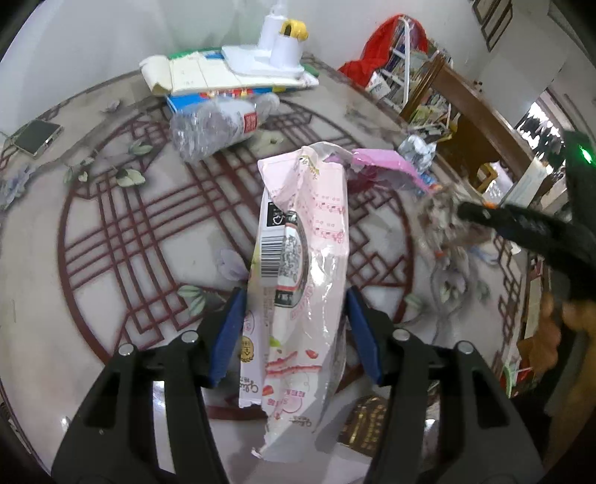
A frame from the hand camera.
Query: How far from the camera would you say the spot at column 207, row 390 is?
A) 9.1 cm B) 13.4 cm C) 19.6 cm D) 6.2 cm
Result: B
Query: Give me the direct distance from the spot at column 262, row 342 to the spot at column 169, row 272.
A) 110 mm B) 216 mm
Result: A
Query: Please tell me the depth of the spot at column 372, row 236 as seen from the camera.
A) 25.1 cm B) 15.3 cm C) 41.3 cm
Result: A
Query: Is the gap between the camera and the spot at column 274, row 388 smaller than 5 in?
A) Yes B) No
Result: A
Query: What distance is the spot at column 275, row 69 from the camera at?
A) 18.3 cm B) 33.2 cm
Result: B
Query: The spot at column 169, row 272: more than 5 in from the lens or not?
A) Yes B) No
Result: A
